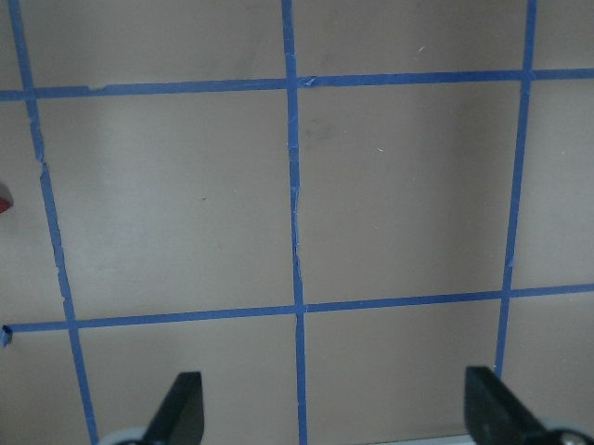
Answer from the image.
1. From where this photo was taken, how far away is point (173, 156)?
41.9 cm
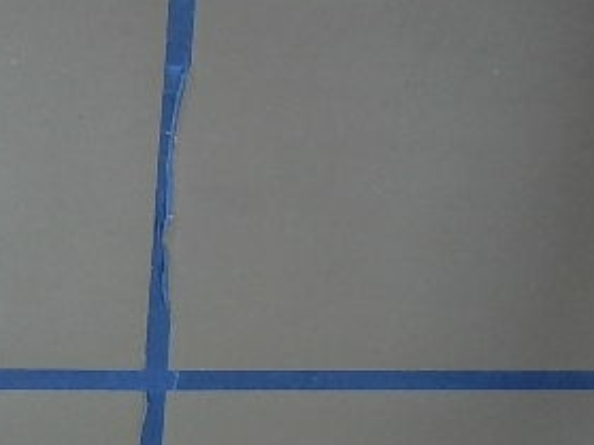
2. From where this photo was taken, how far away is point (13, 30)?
34.7 cm
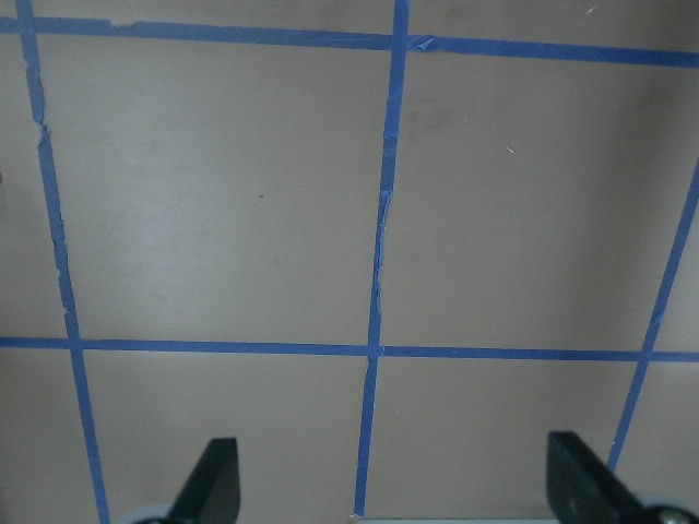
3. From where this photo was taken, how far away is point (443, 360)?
43.1 cm
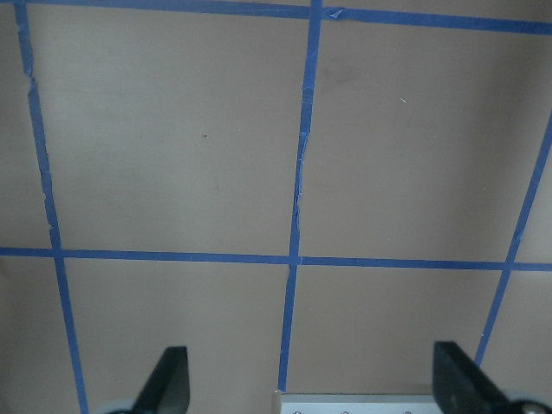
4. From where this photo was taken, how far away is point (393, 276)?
43.8 cm
